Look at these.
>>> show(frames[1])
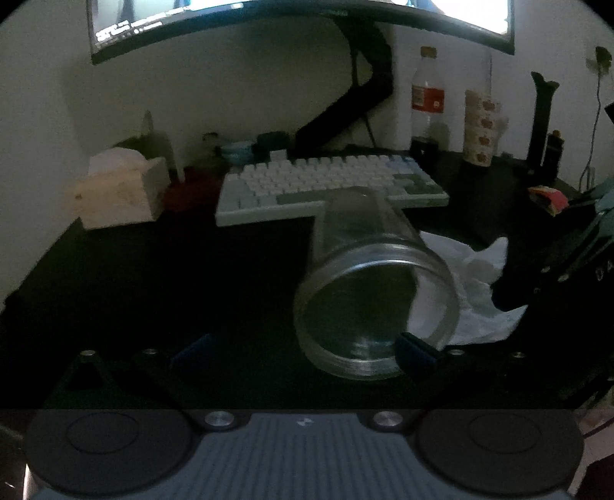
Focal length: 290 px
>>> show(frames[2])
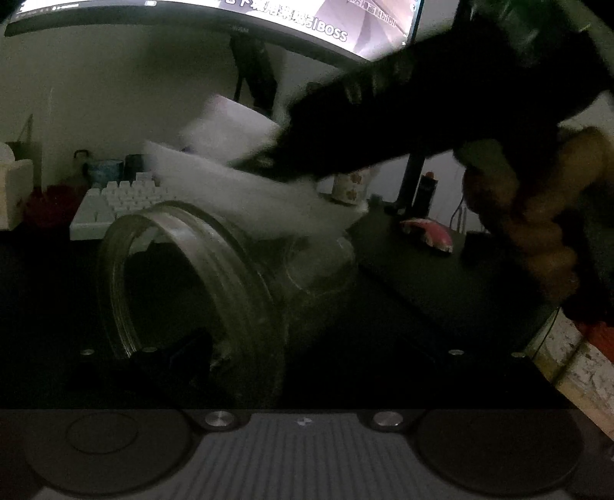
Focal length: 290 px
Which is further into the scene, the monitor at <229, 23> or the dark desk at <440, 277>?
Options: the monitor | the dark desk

the dark desk

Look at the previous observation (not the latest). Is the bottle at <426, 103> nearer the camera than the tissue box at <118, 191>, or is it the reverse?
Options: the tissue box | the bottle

the tissue box

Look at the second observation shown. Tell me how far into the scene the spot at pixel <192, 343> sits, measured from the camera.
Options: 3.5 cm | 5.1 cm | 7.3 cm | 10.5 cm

10.5 cm

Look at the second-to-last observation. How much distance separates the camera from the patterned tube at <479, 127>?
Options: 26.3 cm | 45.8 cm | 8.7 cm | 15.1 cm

45.8 cm

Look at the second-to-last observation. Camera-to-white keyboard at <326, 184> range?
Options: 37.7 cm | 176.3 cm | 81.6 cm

37.7 cm

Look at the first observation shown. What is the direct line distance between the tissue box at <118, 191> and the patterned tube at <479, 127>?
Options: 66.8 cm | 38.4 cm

66.8 cm

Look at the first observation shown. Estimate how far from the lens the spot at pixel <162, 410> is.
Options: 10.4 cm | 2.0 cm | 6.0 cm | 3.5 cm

6.0 cm

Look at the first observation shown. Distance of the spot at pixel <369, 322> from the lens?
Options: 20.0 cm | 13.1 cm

20.0 cm

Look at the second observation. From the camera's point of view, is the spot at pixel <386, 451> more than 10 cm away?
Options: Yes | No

No

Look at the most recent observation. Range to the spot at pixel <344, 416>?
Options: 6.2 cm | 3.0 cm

6.2 cm

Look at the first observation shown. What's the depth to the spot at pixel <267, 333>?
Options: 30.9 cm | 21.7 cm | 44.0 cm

21.7 cm

